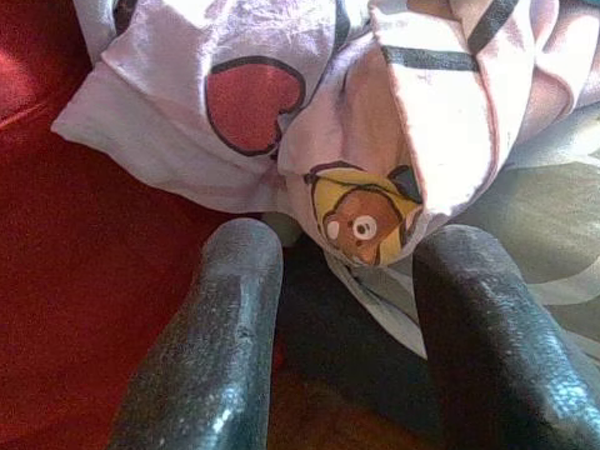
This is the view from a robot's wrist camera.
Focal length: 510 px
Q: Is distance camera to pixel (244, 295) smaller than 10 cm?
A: yes
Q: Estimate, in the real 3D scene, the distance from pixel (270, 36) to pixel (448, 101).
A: 10.4 cm
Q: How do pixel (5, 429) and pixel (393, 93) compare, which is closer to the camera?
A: pixel (393, 93)
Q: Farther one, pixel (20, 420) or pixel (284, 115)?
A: pixel (20, 420)
